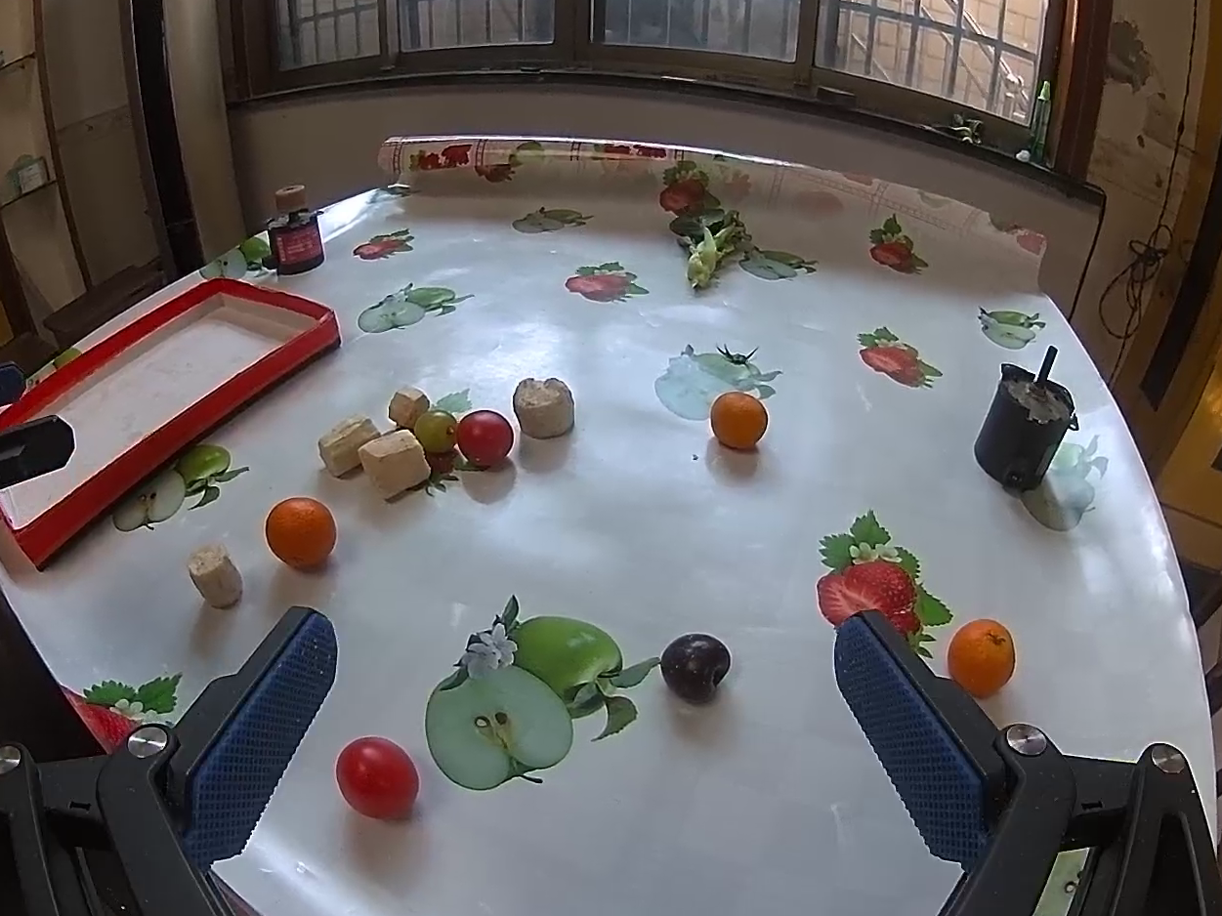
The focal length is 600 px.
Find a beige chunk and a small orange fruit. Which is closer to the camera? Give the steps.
Beige chunk: at (396, 465), depth ≈ 31.2 cm
Small orange fruit: at (303, 531), depth ≈ 26.3 cm
Comparison: 26.3 < 31.2
Closer: small orange fruit
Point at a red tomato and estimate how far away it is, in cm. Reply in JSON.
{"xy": [379, 782], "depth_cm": 17.3}
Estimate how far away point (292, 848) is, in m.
0.169
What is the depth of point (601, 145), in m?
0.650
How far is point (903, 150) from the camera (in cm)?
111.4
